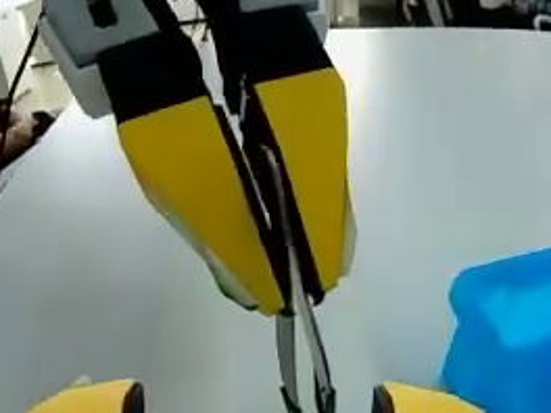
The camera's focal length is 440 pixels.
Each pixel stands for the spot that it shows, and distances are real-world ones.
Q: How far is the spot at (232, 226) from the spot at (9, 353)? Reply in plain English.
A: Somewhere around 0.173 m.
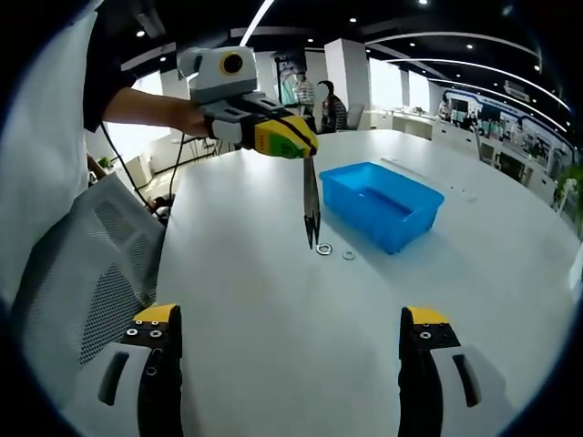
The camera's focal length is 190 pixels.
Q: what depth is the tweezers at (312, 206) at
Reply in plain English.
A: I'd estimate 0.177 m.
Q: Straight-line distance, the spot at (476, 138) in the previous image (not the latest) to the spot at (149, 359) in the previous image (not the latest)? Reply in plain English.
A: Roughly 0.290 m in a straight line.
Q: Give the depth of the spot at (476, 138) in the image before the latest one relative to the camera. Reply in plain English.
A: Its depth is about 0.328 m.
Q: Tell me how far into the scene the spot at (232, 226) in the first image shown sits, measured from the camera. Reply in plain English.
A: Estimated at 0.084 m.
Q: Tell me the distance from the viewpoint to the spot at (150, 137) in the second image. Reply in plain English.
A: The spot at (150, 137) in the second image sits about 3.145 m away.
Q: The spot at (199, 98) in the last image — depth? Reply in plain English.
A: The camera is 0.155 m from the spot at (199, 98) in the last image.
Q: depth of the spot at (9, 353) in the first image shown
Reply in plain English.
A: The spot at (9, 353) in the first image shown sits about 0.182 m away.
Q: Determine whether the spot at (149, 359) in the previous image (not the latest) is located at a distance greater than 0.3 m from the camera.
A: no
